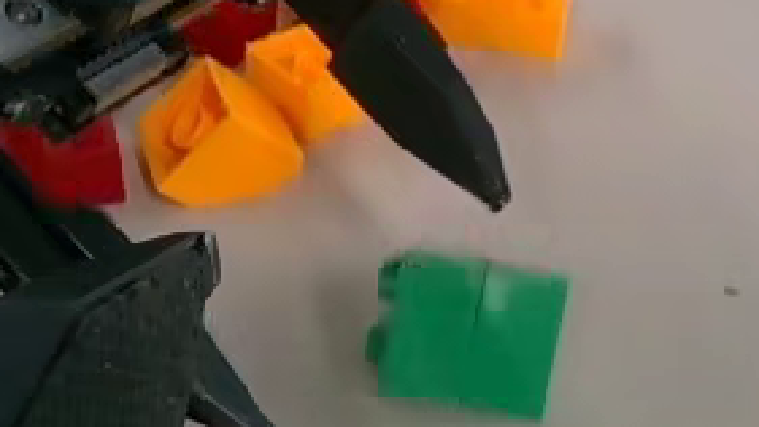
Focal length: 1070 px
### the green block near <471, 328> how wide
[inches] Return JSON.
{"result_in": 1.5}

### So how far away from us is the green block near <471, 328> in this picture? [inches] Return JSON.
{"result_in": 8.9}

